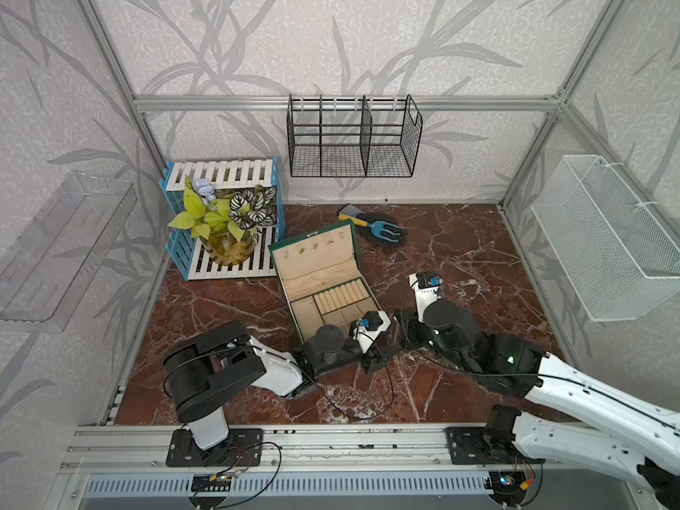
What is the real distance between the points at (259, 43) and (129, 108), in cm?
41.0
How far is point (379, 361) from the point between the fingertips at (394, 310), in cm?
10.9
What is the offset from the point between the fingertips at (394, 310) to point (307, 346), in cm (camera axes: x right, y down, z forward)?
-18.2, 4.5, -9.2
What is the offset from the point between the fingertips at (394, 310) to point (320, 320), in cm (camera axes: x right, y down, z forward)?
-16.2, 6.1, 15.2
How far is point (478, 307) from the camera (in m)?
0.975
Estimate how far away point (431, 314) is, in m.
0.547
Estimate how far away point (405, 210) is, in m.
1.216
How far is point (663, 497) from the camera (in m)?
0.447
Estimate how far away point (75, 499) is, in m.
0.696
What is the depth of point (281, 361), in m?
0.588
